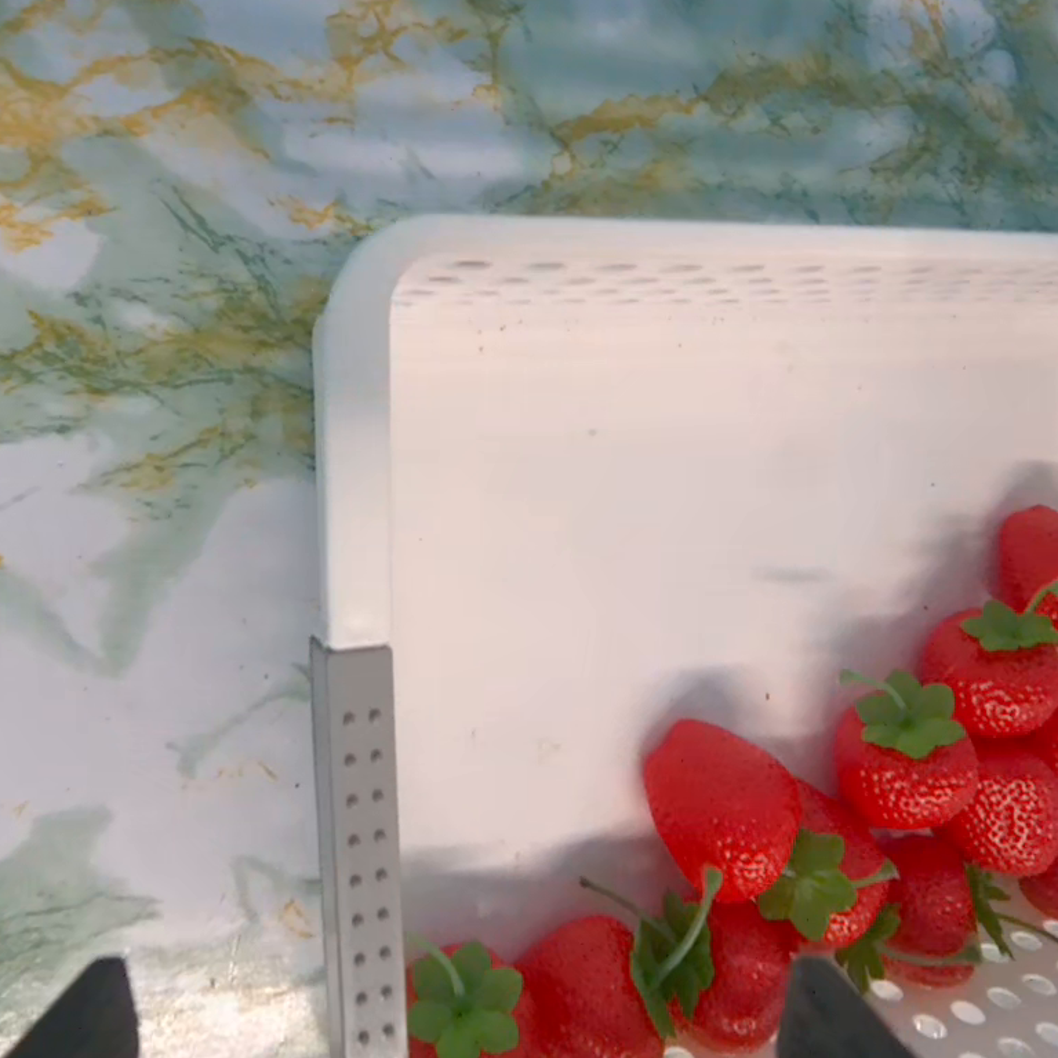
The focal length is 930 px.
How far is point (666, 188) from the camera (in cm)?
26.1
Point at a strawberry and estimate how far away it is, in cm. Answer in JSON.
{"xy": [722, 795], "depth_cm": 25.3}
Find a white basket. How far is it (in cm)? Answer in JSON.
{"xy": [686, 450], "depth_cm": 26.8}
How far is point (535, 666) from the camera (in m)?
0.256
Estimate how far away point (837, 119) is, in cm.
28.0
